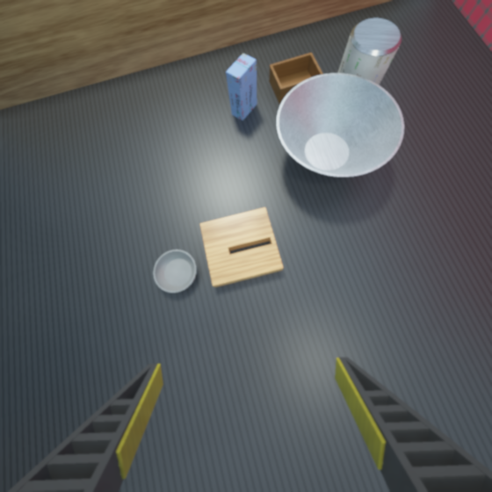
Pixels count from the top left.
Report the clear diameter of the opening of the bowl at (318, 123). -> 180 mm.
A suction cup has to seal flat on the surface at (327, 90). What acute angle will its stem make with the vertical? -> 54 deg.
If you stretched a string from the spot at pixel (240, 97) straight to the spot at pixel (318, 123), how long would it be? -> 144 mm.
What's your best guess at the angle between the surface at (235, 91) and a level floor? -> 90 deg.
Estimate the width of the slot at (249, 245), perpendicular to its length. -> 12 mm.
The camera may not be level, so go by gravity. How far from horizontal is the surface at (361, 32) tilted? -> 0 deg.
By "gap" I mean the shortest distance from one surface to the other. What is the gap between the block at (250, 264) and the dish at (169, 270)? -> 20 mm.
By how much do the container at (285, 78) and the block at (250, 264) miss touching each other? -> 226 mm.
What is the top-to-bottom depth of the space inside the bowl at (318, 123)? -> 70 mm.
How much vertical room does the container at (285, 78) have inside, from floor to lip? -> 30 mm.
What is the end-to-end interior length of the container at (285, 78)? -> 75 mm.
